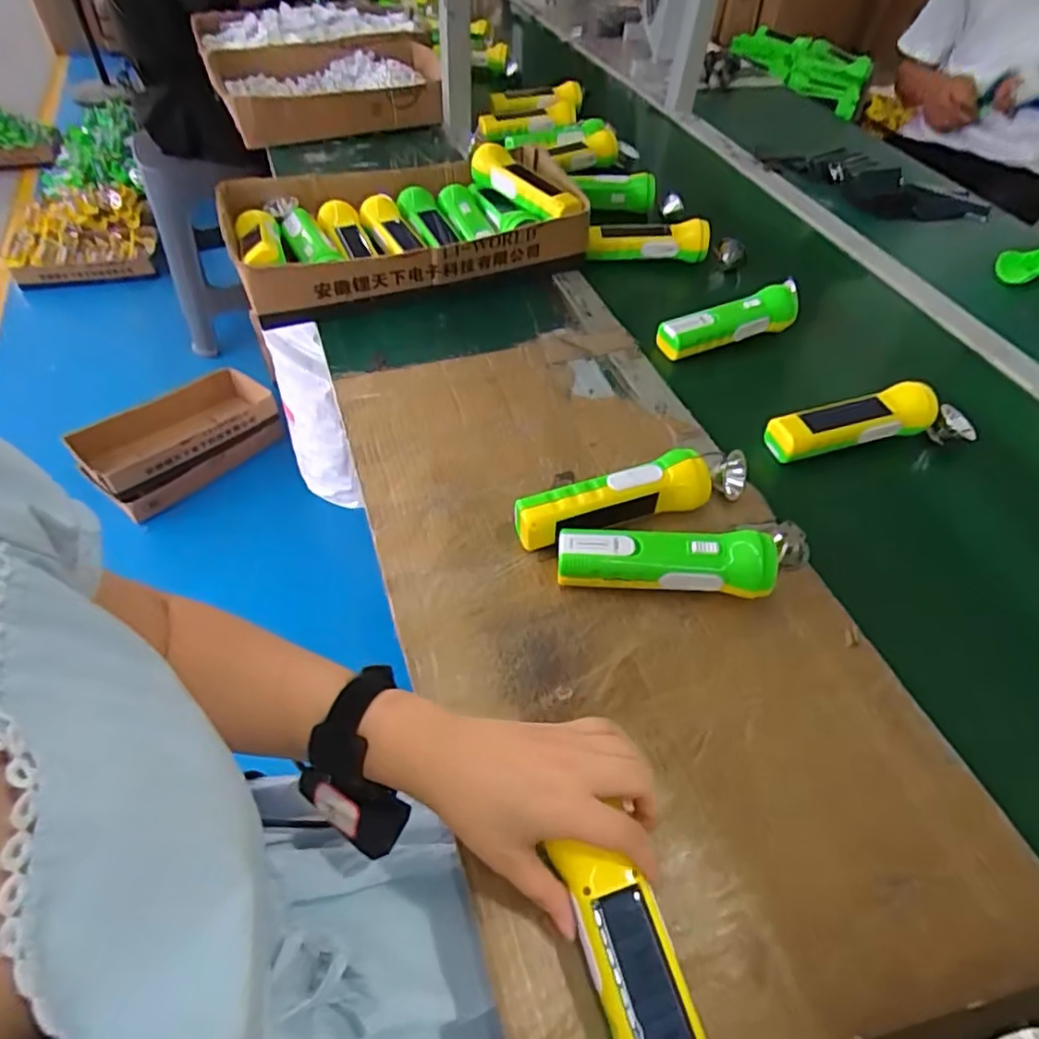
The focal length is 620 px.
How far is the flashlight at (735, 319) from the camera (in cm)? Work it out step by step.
Edges: (657, 349), (799, 300)
True size ≈ 17.4 cm
Size in the image = √((799 − 657)² + (349 − 300)²) = 150 px
Distance from the camera = focal length × true size ÷ size in the image = 620 × 17.4 ÷ 150 = 71.9 cm
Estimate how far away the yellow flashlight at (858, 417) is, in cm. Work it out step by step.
Edges: (763, 439), (964, 415)
True size ≈ 20.4 cm
Size in the image = √((964 − 763)² + (439 − 415)²) = 202 px
Distance from the camera = focal length × true size ÷ size in the image = 620 × 20.4 ÷ 202 = 62.6 cm
